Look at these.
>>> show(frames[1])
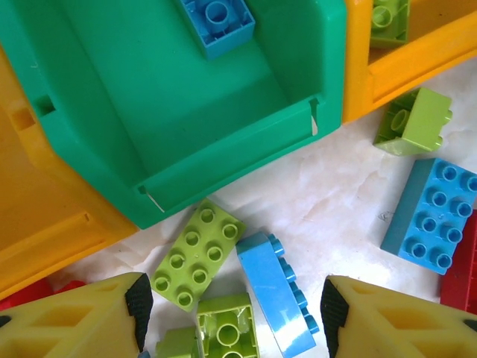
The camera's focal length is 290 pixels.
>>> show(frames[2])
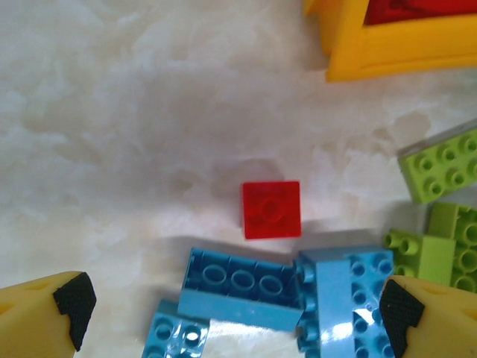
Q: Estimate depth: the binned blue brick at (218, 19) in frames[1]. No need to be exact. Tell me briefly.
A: That's 17 cm.
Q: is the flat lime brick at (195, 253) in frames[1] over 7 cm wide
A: no
